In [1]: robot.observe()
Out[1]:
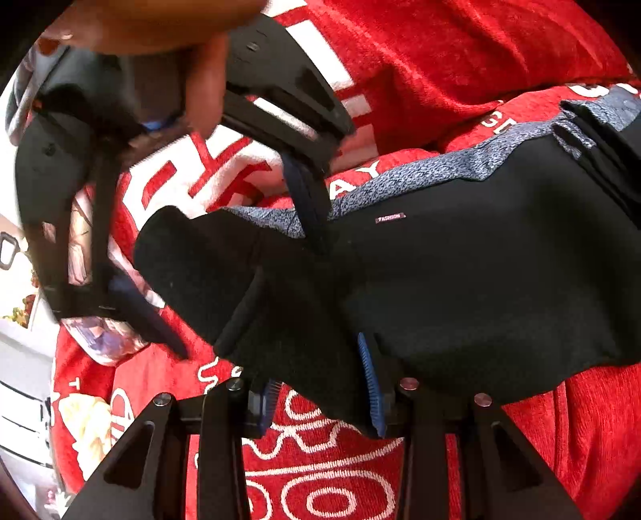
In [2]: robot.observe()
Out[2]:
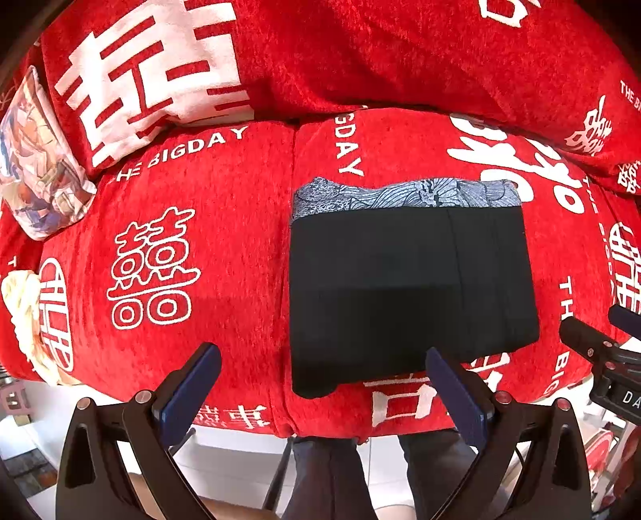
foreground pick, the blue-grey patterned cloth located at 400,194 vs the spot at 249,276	the blue-grey patterned cloth located at 400,194
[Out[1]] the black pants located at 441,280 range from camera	0.150 meters
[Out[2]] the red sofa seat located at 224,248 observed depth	0.319 meters
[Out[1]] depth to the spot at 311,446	0.142 meters
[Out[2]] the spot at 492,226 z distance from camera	0.217 meters
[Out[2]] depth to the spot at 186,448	0.775 meters
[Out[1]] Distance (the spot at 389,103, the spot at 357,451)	0.298 meters
